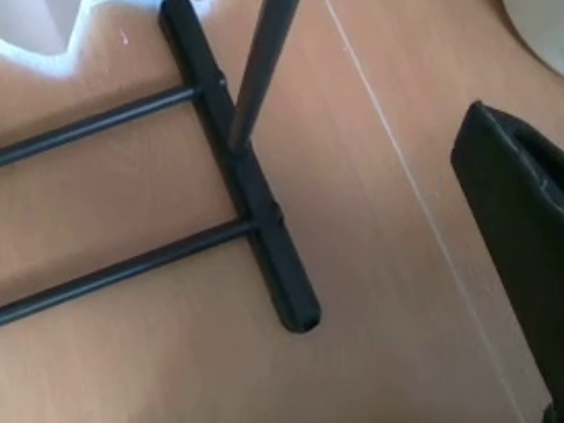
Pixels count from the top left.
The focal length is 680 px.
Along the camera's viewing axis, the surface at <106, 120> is 74.3 cm out.
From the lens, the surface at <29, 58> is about 76.4 cm away.
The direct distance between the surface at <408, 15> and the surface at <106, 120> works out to 39.5 cm.
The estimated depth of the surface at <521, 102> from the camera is 84.8 cm.
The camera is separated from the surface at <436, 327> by 77.0 cm.
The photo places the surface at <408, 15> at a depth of 85.5 cm.
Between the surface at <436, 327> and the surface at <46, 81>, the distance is 51.8 cm.
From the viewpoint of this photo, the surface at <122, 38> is 78.7 cm away.
